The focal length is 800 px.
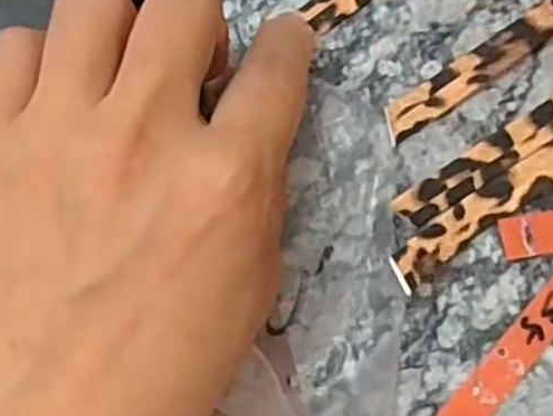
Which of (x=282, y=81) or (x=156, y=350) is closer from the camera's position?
(x=156, y=350)

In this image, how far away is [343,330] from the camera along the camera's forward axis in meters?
0.24

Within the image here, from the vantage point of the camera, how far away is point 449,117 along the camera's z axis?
244mm

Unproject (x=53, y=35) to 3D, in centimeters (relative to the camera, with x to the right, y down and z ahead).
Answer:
(-5.3, -4.1, 18.6)

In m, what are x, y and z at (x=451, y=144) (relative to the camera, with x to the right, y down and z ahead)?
(0.053, -0.019, 0.244)

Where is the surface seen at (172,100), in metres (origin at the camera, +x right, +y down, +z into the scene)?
(-0.023, -0.024, 0.179)

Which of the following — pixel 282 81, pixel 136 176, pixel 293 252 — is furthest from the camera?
pixel 293 252

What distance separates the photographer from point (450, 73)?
0.24 meters

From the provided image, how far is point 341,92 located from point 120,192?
0.10 m

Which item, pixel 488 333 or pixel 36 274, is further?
pixel 488 333

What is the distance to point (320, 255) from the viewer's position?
0.775ft

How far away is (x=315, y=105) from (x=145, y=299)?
9.4cm

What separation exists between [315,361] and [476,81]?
0.317ft

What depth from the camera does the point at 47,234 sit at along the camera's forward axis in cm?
17.2

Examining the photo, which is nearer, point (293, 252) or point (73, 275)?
point (73, 275)

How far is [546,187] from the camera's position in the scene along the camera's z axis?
243mm

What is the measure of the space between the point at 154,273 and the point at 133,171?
2.2 centimetres

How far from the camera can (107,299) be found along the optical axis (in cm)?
17.1

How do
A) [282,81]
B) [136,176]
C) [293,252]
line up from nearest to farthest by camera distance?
1. [136,176]
2. [282,81]
3. [293,252]

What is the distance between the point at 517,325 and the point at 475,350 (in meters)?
0.01

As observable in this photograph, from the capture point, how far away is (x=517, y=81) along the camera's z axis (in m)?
0.25

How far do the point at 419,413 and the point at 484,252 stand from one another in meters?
0.05

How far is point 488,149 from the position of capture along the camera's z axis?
0.798 ft
